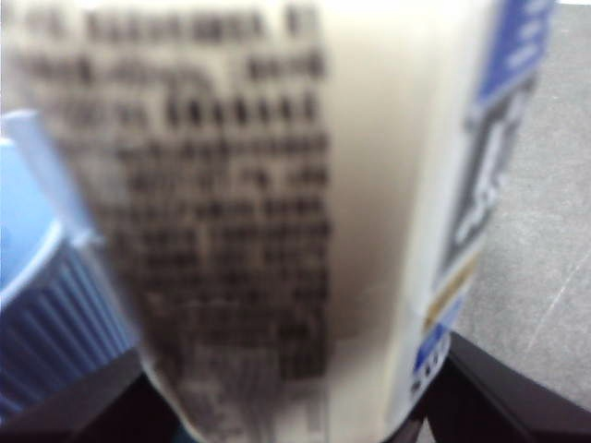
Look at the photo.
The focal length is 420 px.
What is the distance between the camera and the point at x=491, y=148? Answer in cm. A rough figure will do. Spell it out. -> nineteen centimetres
For the log: distance between the point at x=149, y=389 and the point at x=429, y=265? Answer in cm. A rough figure will do. Spell it out. -> six centimetres
How far does the point at x=560, y=318 lie from the point of view of this shot? Answer in cm. A rough figure will do. Spell it out. -> twenty centimetres
In the actual world, the point at x=560, y=318 is how far from the point at x=500, y=371? Answer in cm. A rough figure will do. Spell it out. -> fourteen centimetres
quick check: the point at x=501, y=346 or the point at x=500, y=371 closer to cam? -> the point at x=500, y=371
what depth is the point at x=429, y=265 at
Answer in cm. A rough figure will do. Spell it out. -> seven centimetres
